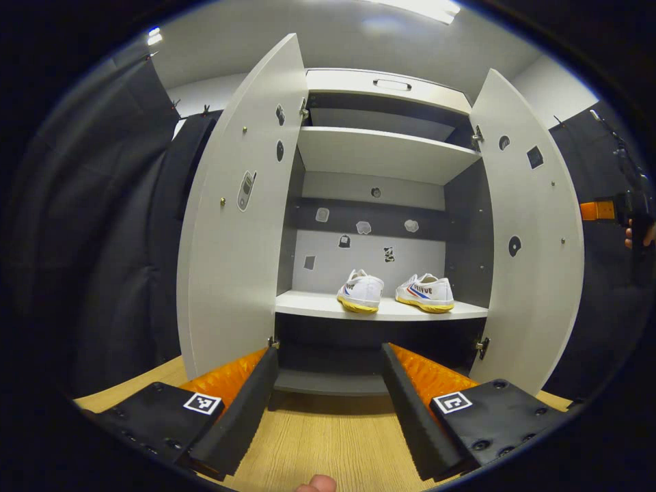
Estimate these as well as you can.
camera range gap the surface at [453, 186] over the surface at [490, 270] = 18.8 centimeters
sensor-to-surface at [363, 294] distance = 38.5 centimeters
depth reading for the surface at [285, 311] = 39.5 centimeters
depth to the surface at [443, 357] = 47.0 centimeters
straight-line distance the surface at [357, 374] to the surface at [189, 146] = 128.1 centimeters
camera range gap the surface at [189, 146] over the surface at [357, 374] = 42.4 centimeters
